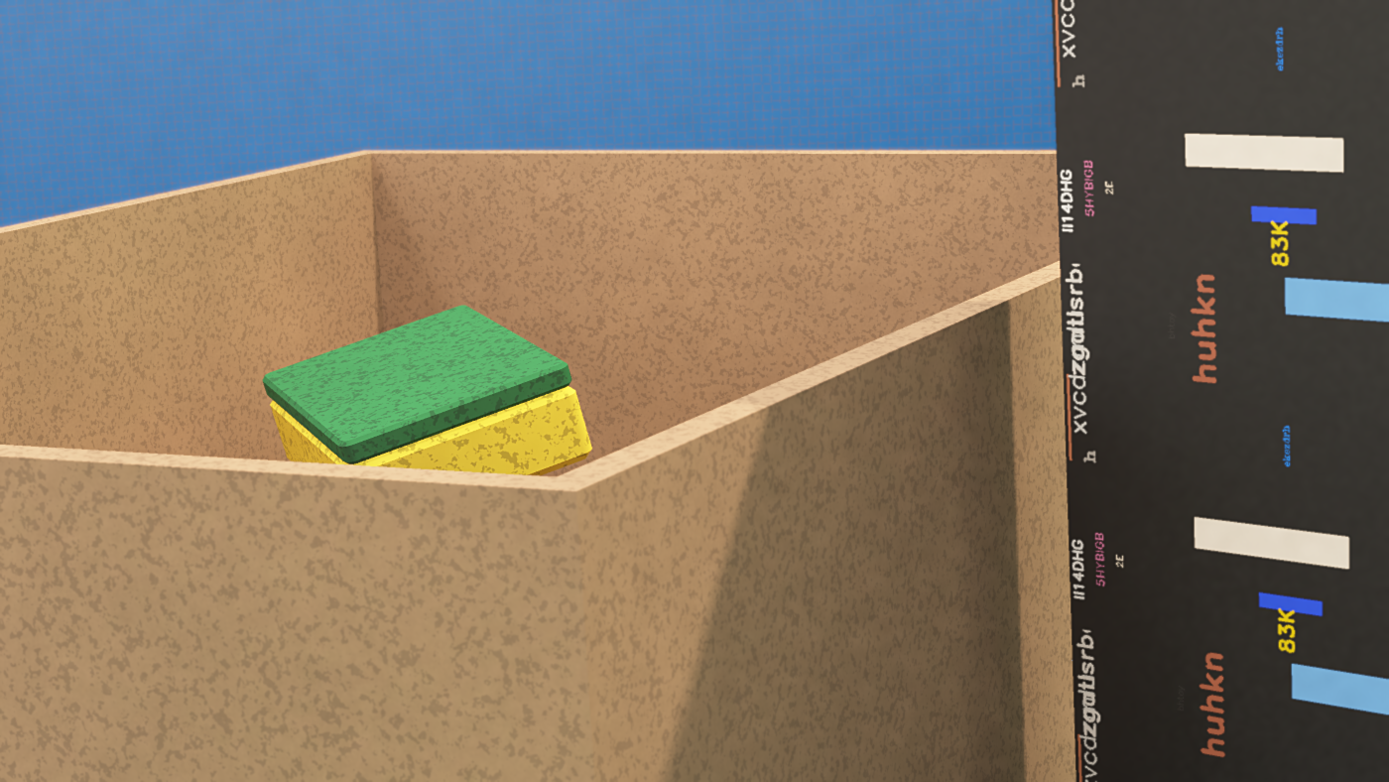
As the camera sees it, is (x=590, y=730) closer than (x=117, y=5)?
Yes

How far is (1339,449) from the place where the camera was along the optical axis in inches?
18.89

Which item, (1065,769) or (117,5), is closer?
(1065,769)

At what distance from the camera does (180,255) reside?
0.81 meters

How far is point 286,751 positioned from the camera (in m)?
0.44

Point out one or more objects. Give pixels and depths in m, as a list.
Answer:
- sponge (433, 401): 0.713 m

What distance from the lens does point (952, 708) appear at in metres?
0.54

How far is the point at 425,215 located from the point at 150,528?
17.35 inches

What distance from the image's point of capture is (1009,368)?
55.7 cm

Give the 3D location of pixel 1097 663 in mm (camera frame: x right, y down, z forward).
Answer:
(71, 48, 519)

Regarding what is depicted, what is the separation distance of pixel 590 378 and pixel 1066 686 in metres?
0.30

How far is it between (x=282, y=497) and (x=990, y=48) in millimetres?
3503

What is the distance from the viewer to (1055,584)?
1.913ft

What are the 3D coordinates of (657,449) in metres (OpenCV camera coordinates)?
(-0.005, 0.009, 0.438)

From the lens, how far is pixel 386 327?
897mm

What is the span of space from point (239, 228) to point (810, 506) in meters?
0.39

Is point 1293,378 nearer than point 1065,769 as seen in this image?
Yes

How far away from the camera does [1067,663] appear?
591 mm
